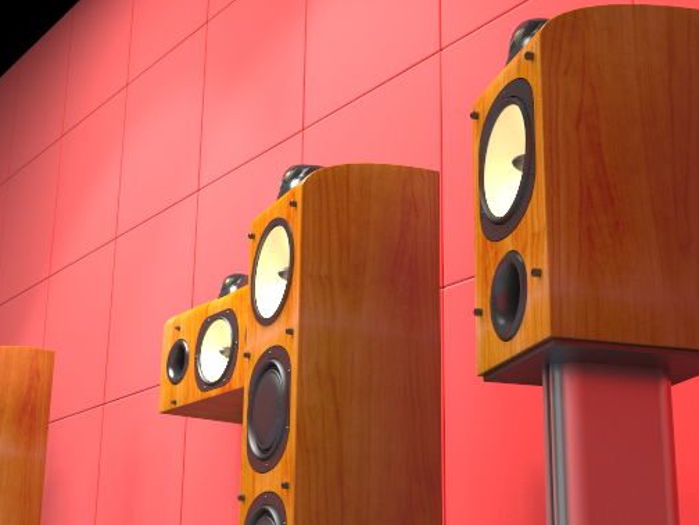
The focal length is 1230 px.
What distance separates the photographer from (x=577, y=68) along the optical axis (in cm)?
135

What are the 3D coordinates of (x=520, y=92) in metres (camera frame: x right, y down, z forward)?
(0.19, -0.19, 1.38)

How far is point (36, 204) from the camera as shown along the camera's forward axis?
4269mm

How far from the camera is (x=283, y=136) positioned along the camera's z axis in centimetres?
295

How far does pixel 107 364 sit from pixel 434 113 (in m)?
1.49

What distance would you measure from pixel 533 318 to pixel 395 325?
1.66 ft

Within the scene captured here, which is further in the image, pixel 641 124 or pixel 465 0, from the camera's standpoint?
pixel 465 0

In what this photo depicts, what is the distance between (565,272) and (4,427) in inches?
78.2

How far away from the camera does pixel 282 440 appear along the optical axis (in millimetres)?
1703

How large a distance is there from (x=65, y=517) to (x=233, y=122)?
4.21ft

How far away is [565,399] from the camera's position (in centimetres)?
132

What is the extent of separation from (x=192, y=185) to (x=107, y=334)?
0.57 metres

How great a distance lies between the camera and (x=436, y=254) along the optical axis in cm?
184

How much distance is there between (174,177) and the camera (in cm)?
341

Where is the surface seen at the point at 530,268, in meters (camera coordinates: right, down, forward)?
(0.19, 0.01, 1.31)

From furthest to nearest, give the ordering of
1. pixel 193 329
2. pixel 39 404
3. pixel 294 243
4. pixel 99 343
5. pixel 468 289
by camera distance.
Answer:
pixel 99 343
pixel 39 404
pixel 193 329
pixel 468 289
pixel 294 243

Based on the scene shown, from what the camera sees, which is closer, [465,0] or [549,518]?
[549,518]

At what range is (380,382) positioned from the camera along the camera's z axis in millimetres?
1744

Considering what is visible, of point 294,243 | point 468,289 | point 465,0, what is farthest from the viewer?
point 465,0

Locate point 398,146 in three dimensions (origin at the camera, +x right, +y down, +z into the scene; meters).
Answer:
(0.10, -0.24, 2.55)

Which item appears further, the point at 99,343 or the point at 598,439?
the point at 99,343

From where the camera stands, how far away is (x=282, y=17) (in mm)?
3069

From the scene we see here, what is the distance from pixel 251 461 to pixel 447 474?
55 centimetres
